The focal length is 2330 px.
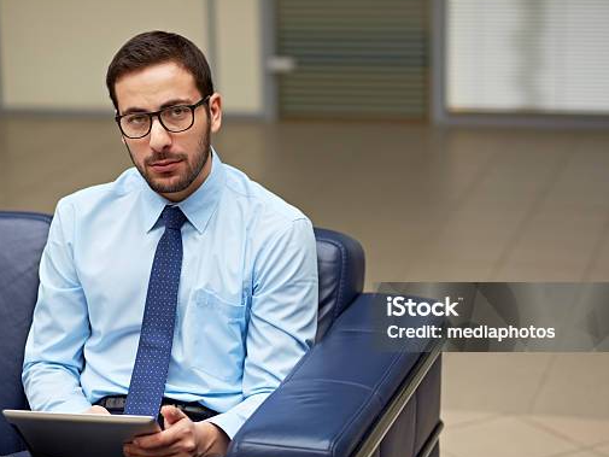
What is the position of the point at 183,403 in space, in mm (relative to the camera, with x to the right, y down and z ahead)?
(-236, 343, 4559)

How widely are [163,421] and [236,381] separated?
19 cm

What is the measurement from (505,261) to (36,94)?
266 inches

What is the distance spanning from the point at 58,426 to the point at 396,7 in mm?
10818

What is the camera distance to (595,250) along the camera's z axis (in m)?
9.76

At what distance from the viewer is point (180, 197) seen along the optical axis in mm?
4667

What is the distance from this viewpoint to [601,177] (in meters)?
12.1

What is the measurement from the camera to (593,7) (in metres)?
14.1

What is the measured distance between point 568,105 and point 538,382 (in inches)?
291

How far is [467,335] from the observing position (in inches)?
189

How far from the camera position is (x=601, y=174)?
40.0 ft

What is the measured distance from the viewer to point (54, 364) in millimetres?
4692

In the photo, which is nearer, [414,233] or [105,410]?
[105,410]

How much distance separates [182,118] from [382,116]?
10598 millimetres

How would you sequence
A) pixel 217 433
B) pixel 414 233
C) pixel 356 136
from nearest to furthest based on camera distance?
pixel 217 433, pixel 414 233, pixel 356 136

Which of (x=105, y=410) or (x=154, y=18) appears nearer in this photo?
(x=105, y=410)

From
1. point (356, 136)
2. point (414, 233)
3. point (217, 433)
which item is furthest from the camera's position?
point (356, 136)

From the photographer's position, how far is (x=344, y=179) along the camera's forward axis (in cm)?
1223

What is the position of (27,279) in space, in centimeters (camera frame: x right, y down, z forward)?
(-59, 11, 493)

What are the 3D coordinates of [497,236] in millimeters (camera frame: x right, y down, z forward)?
(844, 37, 10180)

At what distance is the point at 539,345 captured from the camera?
4.85 metres

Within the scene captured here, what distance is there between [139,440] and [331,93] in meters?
11.0

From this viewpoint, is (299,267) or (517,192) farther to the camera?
(517,192)
